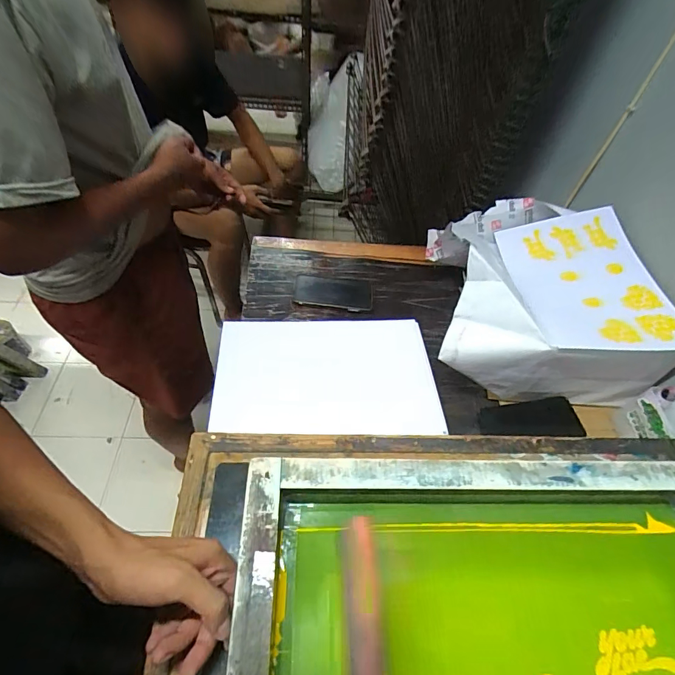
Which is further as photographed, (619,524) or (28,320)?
(28,320)

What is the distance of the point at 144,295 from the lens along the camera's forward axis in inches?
27.67

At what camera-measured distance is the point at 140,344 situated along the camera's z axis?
719 mm

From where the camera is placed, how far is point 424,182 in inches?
41.10

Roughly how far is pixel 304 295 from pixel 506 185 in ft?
1.964

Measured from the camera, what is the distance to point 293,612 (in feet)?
1.181

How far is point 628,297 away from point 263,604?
689 mm

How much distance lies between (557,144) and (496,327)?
0.617m

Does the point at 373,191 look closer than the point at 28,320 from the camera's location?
Yes

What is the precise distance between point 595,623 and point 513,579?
0.076 metres

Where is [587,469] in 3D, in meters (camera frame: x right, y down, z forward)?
(0.259, 0.137, 0.417)

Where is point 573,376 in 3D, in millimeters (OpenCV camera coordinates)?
(375, 61, 638)

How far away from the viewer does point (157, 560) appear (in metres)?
0.310

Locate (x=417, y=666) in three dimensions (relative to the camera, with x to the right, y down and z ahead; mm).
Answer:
(69, 284, 346)

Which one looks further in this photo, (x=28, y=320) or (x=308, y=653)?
(x=28, y=320)

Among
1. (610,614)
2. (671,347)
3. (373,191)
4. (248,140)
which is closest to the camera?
(610,614)

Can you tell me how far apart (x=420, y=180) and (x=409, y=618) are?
0.961 metres

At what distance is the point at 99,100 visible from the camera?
486 millimetres

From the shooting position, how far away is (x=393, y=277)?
87.9cm

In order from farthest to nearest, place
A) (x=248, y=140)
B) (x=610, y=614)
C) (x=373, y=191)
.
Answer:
(x=248, y=140), (x=373, y=191), (x=610, y=614)

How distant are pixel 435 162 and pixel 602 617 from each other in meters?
0.941

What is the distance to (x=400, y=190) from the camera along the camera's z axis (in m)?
1.067

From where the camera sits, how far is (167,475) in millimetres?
1348
